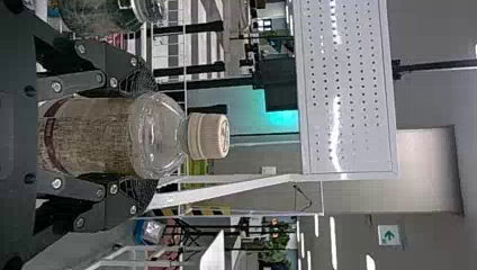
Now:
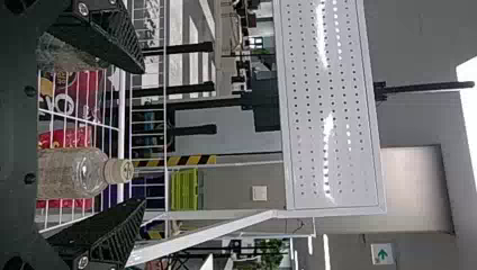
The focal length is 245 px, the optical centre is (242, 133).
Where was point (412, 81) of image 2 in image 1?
[427, 61]
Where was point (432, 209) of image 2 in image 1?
[442, 190]
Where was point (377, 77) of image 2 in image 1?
[392, 56]
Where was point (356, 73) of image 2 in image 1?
[373, 41]
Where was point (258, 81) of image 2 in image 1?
[268, 61]
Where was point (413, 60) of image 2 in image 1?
[429, 38]
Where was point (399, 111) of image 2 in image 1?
[412, 93]
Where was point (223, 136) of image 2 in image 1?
[233, 117]
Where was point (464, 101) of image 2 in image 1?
out of view
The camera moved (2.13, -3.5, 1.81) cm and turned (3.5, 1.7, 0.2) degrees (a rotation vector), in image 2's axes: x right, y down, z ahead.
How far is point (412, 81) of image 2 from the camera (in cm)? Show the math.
In image 1: (427, 61)
Lens distortion: small
Without the rotation = (427, 61) rotated by (-3.5, -1.7, -0.2) degrees = (413, 78)
Parallax in y = 78 - 81 = -3 px, too small to triangulate
Depth by eye ≈ 228.9 cm
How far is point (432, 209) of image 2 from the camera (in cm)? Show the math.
In image 1: (442, 190)
Lens distortion: small
Without the rotation = (442, 190) rotated by (-3.5, -1.7, -0.2) degrees = (433, 204)
Parallax in y = 204 - 209 = -5 px, too small to triangulate
Depth by eye ≈ 188.8 cm
